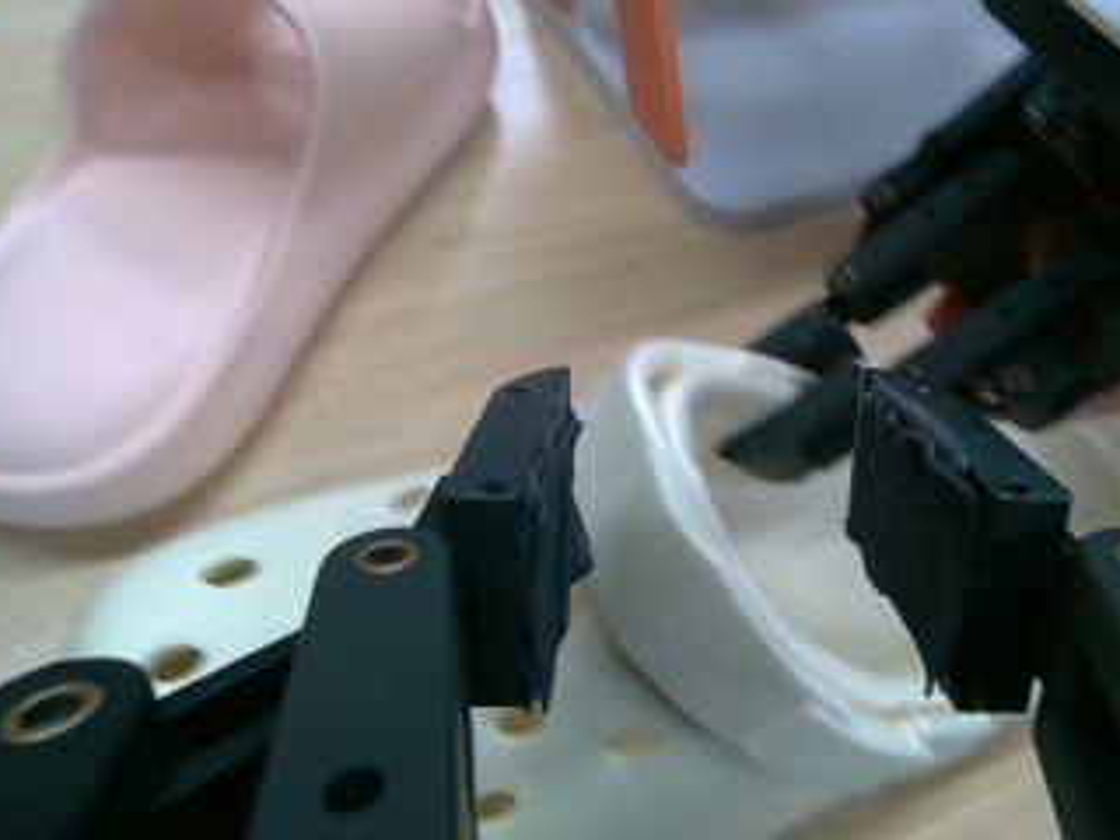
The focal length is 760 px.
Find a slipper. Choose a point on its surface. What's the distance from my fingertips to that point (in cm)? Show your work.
Where the fingertips would meet: pixel (708, 433), depth ≈ 11.2 cm
Slipper: pixel (267, 120), depth ≈ 27.1 cm
Forward = object depth - fingertip depth = 27.1 - 11.2 = 15.9 cm
Right of the fingertips ≈ -14.4 cm
Down from the fingertips ≈ -11.0 cm
Distance = √(forward² + right² + down²) = √(15.9² + (-14.4)² + (-11.0)²) = 24.1 cm
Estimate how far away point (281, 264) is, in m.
0.226
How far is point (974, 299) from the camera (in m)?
0.191
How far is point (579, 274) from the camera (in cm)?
28.0
